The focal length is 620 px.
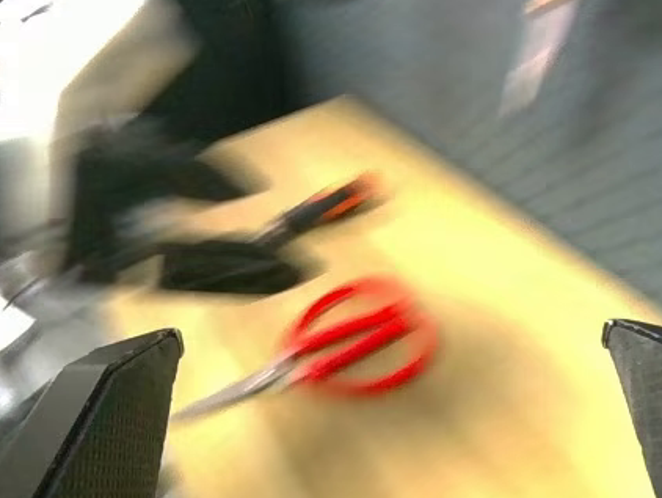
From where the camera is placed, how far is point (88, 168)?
0.690 ft

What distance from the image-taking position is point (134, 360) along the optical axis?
0.281 feet

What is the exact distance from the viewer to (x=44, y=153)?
0.199 meters

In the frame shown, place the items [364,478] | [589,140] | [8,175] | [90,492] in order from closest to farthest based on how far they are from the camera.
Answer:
1. [90,492]
2. [8,175]
3. [364,478]
4. [589,140]

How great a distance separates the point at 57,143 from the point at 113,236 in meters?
0.043

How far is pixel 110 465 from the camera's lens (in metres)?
0.073

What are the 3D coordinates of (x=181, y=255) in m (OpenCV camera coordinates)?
(-0.058, 0.003, 0.238)

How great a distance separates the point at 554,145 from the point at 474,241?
3.23 inches

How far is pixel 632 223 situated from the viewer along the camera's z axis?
365 mm

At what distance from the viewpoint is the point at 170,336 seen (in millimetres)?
103

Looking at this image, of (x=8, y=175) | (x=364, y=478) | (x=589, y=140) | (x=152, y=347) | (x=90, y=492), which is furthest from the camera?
(x=589, y=140)

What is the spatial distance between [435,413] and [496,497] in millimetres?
55

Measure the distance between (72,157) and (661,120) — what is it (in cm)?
29.1

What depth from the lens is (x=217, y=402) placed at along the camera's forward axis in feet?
1.144

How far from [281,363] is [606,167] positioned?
0.229 m

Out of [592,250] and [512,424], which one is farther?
[592,250]

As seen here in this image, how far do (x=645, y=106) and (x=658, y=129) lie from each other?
1.5cm

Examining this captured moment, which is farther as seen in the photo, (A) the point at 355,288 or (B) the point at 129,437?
(A) the point at 355,288

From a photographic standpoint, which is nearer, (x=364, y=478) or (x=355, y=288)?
(x=364, y=478)

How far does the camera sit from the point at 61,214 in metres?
0.211

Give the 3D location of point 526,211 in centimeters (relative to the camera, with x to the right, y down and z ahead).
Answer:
(14.2, -2.7, 44.7)

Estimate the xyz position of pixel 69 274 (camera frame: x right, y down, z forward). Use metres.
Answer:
(-0.094, 0.009, 0.222)

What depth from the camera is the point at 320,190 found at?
495 millimetres
